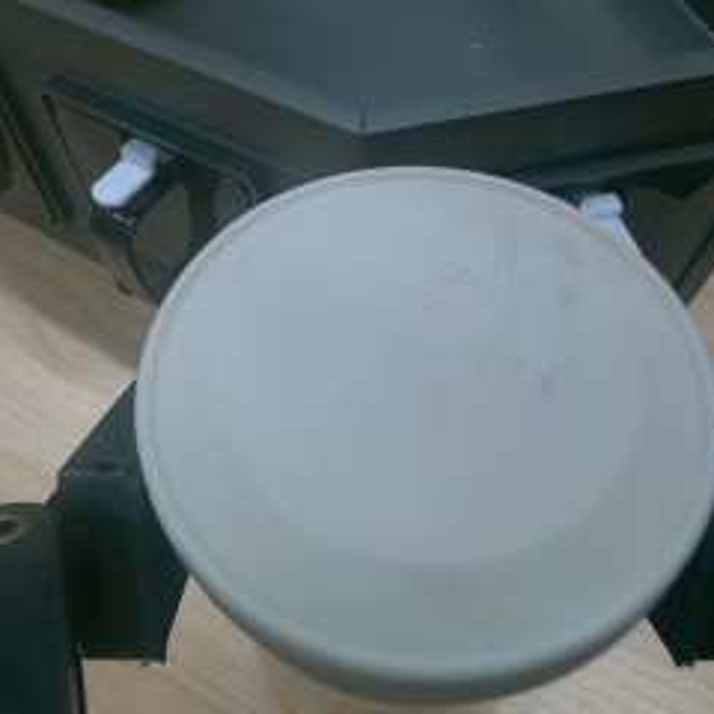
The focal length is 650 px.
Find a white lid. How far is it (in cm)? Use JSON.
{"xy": [432, 426], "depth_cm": 6.9}
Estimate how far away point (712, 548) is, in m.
0.072
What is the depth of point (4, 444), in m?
0.240
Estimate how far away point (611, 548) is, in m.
0.062
